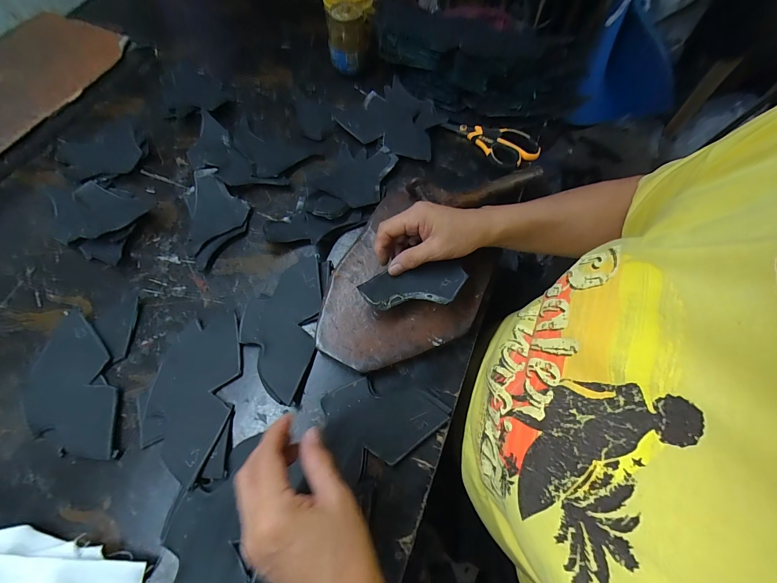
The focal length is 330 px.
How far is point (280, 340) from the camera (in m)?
0.390
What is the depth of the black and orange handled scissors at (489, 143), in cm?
51.2
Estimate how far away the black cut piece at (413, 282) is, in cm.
36.8
